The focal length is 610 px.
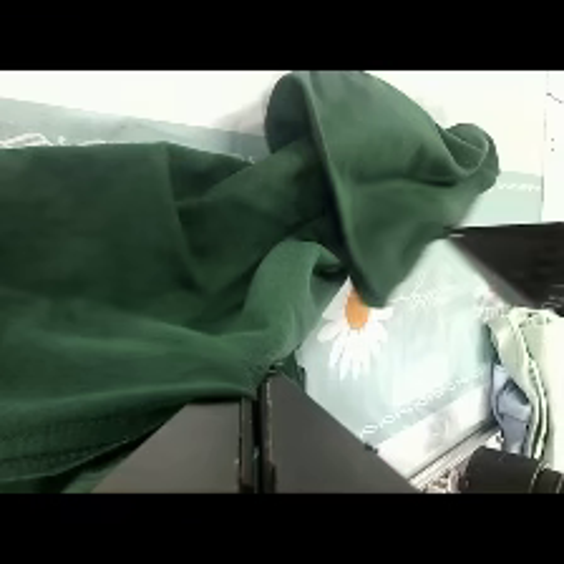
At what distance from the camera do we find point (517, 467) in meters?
0.66

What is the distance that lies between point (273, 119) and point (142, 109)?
9.8 centimetres

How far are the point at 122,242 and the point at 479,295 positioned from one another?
53.5cm

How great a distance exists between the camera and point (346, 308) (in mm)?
504

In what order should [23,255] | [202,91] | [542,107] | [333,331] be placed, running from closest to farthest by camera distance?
[23,255] → [202,91] → [333,331] → [542,107]

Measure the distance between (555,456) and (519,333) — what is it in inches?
7.69

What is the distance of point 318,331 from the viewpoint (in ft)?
1.56

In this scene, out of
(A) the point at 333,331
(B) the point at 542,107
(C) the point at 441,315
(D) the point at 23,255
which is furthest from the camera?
(B) the point at 542,107

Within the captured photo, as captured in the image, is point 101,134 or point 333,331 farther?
point 333,331

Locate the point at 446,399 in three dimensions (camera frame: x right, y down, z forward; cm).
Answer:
(20.3, 11.9, 66.8)

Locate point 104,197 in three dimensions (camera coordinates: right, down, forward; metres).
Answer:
(-0.078, -0.047, 0.300)

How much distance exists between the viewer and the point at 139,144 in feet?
1.02

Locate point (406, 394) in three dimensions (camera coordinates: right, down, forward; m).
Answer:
(0.141, 0.101, 0.595)

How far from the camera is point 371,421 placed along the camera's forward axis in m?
0.55

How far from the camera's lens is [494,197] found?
0.74m

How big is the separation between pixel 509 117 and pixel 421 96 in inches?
9.49

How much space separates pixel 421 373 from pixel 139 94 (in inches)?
16.26

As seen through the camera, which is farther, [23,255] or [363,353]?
[363,353]

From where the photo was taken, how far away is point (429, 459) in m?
0.64

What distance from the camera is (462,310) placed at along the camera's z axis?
68.7 centimetres

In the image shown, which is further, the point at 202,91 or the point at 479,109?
the point at 479,109

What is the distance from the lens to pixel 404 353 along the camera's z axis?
1.922 ft

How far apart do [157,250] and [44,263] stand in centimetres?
5.7
